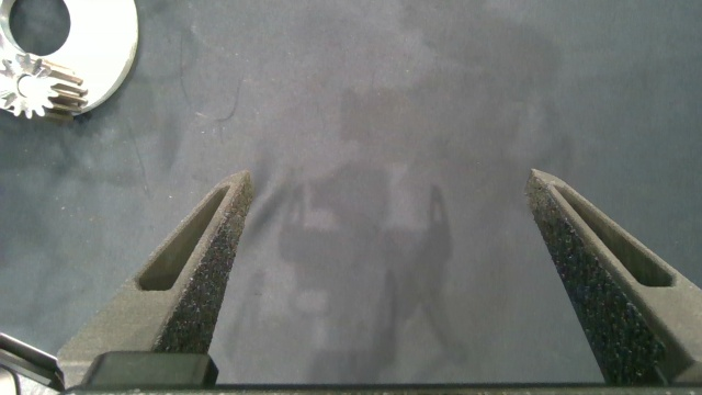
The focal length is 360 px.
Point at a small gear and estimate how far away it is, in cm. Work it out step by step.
Location: (40, 88)
Opposite edges: (43, 60), (43, 115)
Apparent size = 115 - 60 = 55 px
Real size ~ 3.8 cm
Depth = focal length * real size / apparent size = 360 * 3.8 / 55 = 24.9 cm
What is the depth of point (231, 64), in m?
0.271
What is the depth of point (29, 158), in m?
0.278
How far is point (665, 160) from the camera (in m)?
0.272
